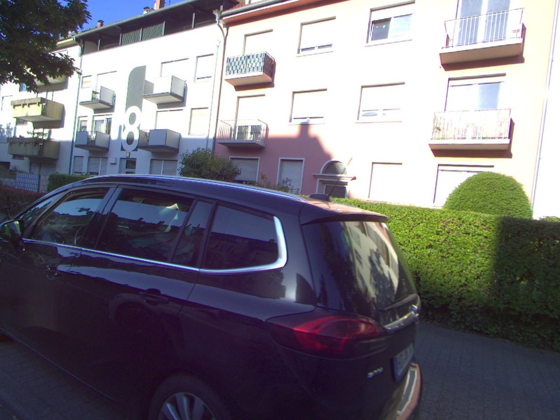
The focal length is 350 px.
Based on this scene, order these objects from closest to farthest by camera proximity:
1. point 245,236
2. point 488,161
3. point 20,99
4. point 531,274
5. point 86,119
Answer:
1. point 245,236
2. point 531,274
3. point 488,161
4. point 86,119
5. point 20,99

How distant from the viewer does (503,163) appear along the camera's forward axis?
38.3 feet

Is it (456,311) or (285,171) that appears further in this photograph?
(285,171)

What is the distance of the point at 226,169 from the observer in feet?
48.7

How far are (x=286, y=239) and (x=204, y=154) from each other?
1388 cm

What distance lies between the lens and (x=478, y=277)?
5.04 meters

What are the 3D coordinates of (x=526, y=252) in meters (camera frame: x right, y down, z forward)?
(3.30, 0.56, 4.78)

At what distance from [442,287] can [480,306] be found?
535 millimetres

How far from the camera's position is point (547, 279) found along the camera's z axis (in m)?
4.65

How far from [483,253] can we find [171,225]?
14.2 ft

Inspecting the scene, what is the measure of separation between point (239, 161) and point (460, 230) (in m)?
13.1

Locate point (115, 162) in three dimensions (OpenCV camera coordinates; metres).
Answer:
(-10.51, -2.94, 21.69)

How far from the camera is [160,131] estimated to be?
18.5m

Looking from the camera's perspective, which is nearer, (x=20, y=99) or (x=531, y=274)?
(x=531, y=274)

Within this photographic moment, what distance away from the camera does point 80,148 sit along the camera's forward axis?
74.1 ft

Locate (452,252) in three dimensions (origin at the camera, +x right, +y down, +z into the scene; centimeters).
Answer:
(252, 61, 518)

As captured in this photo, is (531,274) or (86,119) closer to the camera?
(531,274)

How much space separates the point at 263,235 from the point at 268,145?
48.5ft

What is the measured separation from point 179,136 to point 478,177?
14.6 m

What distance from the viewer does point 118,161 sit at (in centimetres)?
2171

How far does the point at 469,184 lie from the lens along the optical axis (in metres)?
10.1

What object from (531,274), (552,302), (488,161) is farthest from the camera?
(488,161)

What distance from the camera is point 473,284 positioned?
16.5ft
